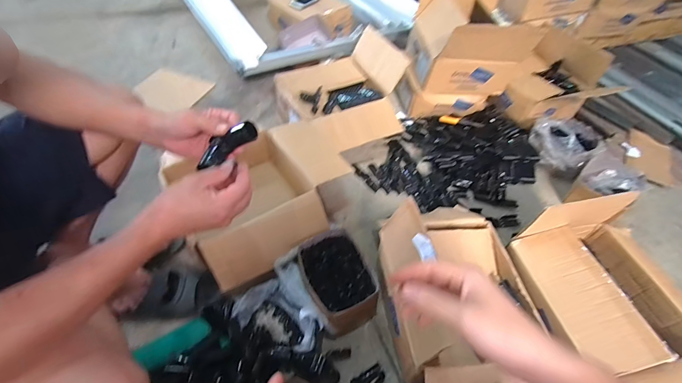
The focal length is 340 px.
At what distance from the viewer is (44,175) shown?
60.5cm

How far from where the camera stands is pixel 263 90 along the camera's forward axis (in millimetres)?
1394

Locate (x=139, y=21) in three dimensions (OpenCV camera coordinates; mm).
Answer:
(-994, -841, 1653)

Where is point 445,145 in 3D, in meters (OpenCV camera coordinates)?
(0.355, -0.157, 1.137)

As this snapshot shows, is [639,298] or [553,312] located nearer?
[553,312]

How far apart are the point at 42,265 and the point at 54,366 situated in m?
0.38

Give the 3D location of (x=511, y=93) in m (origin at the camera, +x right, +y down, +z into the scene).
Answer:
(0.624, -0.357, 1.226)

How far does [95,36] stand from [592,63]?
216.0cm

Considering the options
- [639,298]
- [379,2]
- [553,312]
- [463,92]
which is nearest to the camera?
[553,312]

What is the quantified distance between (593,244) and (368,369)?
2.162ft

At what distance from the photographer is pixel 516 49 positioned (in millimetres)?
1088

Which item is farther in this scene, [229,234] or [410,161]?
[410,161]

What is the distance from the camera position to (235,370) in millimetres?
657

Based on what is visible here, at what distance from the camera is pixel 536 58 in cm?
135.9

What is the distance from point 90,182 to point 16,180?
0.11m

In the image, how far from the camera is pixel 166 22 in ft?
5.33

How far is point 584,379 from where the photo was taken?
28.0cm

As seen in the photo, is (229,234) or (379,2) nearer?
(229,234)

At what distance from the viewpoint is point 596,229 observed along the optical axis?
0.85 meters

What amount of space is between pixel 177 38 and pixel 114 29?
0.35 meters

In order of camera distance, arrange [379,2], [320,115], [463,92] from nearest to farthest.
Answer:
[320,115] → [463,92] → [379,2]

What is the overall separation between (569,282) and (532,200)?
34.7 centimetres

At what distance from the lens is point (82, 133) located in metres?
0.60
